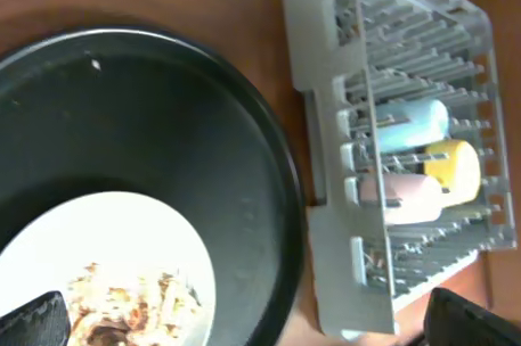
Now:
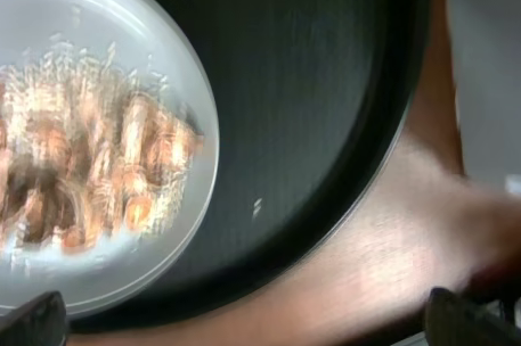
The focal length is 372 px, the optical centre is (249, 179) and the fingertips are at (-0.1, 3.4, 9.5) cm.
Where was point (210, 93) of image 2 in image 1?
[212, 272]
